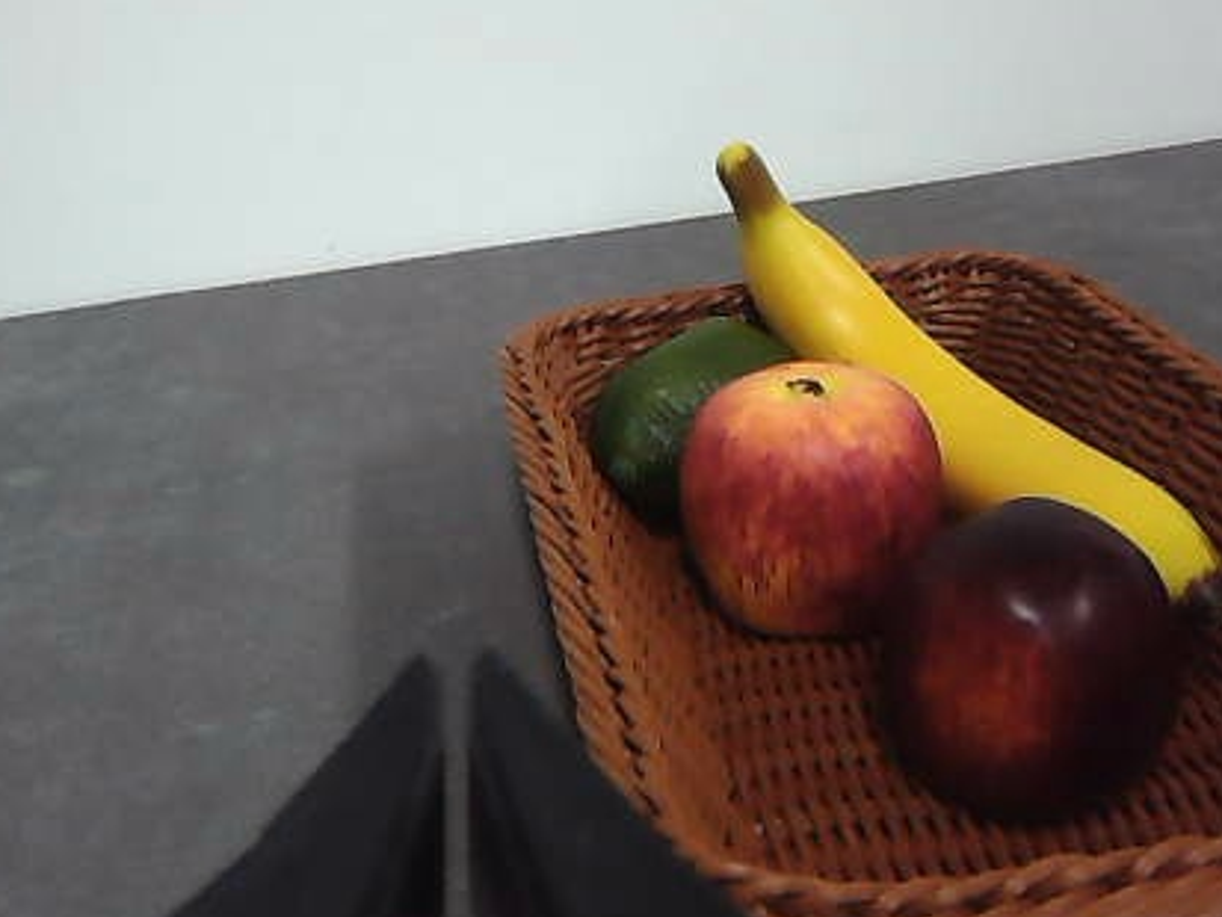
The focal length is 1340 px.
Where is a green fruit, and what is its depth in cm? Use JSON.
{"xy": [676, 403], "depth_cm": 40.9}
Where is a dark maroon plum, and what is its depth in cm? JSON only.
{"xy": [1031, 652], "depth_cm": 27.6}
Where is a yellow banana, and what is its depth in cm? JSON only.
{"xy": [942, 386], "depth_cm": 39.8}
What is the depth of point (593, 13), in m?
0.706
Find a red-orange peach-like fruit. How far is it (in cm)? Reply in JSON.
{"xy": [809, 492], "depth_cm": 33.8}
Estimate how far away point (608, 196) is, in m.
0.749
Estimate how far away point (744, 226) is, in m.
0.445
